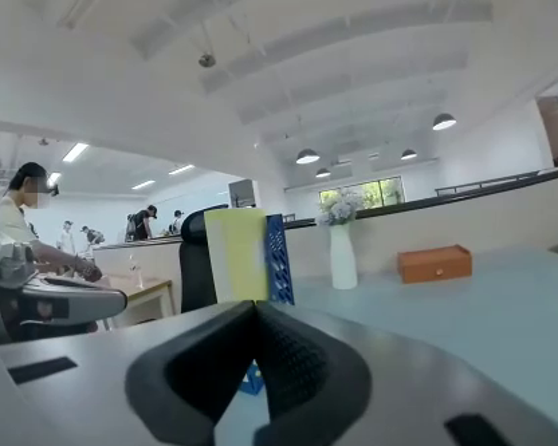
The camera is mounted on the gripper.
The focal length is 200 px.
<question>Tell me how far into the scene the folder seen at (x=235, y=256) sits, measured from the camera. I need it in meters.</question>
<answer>Roughly 0.33 metres from the viewpoint.</answer>
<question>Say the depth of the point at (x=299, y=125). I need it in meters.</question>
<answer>Roughly 4.80 metres.</answer>
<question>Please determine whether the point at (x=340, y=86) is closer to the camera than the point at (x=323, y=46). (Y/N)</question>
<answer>N</answer>
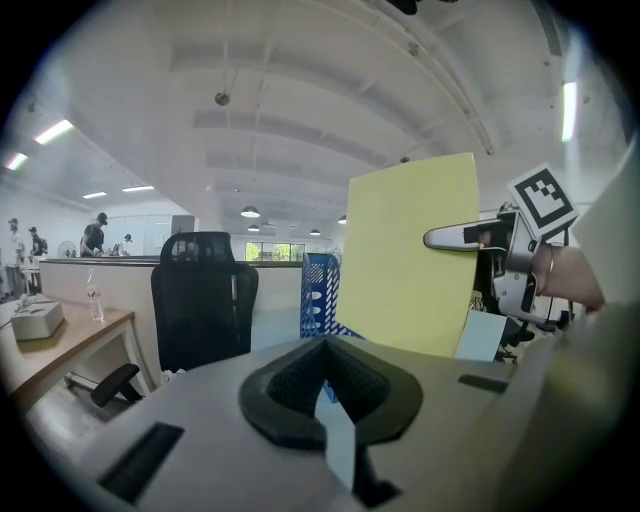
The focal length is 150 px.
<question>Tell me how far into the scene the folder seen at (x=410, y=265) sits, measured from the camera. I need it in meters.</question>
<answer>Roughly 0.19 metres from the viewpoint.</answer>
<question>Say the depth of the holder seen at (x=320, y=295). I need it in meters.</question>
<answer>Roughly 0.48 metres.</answer>
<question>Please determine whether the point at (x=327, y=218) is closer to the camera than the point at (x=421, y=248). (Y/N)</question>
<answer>N</answer>
